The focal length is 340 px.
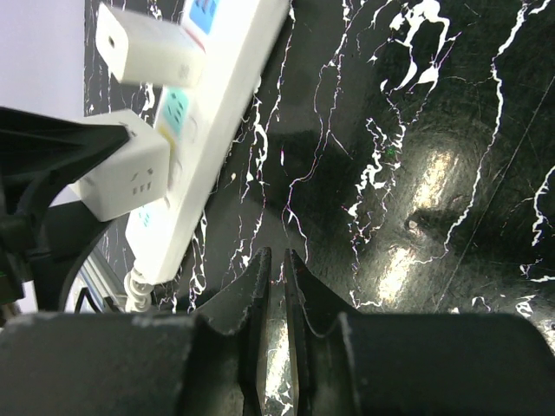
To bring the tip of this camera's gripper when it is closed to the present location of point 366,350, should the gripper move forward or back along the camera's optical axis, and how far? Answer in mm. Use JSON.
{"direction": "back", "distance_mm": 112}

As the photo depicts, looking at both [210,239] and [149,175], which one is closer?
[149,175]

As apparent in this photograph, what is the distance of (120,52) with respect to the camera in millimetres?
209

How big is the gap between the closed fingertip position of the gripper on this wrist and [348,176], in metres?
0.079

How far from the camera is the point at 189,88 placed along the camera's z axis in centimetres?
25.4

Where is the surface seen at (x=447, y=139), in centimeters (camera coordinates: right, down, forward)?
(7.9, -3.5, 16.0)

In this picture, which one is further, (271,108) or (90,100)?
(90,100)

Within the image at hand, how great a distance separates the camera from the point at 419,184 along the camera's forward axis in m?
0.173

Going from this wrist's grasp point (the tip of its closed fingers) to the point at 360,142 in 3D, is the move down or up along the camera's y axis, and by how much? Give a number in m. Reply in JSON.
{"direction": "up", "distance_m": 0.059}

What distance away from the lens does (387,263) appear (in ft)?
0.626

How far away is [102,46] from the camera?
8.93 inches

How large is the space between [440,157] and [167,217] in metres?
0.235

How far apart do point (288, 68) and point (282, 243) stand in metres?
0.121

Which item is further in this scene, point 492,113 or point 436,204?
point 436,204

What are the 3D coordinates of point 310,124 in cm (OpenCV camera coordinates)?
(1.9, -5.6, 21.9)

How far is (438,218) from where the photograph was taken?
0.168 meters

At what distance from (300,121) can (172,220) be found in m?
0.154

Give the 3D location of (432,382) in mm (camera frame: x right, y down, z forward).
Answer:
(13, 15, 30)

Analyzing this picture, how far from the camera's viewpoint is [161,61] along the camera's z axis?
8.64 inches

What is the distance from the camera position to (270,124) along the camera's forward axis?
9.60 inches

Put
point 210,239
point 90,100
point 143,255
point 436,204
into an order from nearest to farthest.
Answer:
1. point 436,204
2. point 210,239
3. point 143,255
4. point 90,100

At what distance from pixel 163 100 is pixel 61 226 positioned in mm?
129

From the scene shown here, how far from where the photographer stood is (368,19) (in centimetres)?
18.2

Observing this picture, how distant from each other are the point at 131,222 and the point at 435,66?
33.0 cm

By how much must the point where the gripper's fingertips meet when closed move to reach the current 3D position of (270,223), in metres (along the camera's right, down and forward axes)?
(-0.006, -0.011, 0.108)

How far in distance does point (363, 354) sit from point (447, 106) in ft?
0.508

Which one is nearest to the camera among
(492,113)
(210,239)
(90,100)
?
(492,113)
